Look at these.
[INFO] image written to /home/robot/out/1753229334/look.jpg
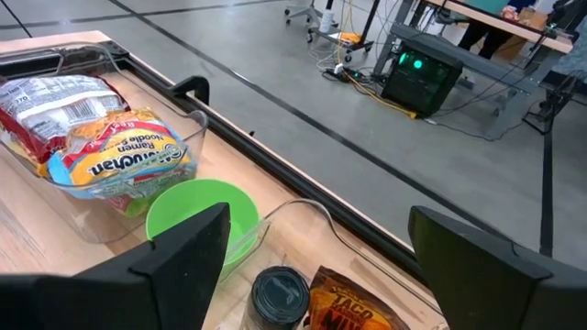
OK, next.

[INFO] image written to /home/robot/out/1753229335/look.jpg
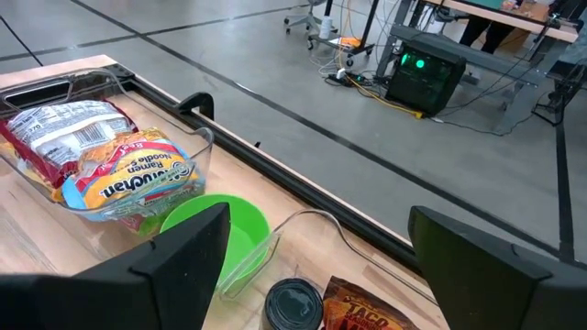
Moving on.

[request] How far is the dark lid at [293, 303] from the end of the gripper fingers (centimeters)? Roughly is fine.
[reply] From the fingertips, the distance to the dark lid at [293, 303] comes to 14 cm.
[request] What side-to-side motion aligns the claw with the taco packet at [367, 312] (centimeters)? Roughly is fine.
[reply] The sideways correction needed to align the end effector with the taco packet at [367, 312] is 5 cm to the right.
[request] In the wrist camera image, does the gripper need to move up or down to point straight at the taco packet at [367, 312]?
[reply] In the camera picture, the vertical way to aim at the taco packet at [367, 312] is down.
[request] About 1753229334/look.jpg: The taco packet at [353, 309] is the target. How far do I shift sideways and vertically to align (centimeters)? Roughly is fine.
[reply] The planar move that aligns the end effector with the taco packet at [353, 309] is 4 cm to the right and 15 cm down.
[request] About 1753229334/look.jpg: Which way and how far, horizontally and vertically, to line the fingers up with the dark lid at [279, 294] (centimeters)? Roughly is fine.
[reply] Centering the claw on the dark lid at [279, 294] means moving it 2 cm to the left and 11 cm down.
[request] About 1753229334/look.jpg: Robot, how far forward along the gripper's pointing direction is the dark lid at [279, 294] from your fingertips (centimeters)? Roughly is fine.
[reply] Measured along the approach axis, the fingertips are short of the dark lid at [279, 294] by 8 cm.
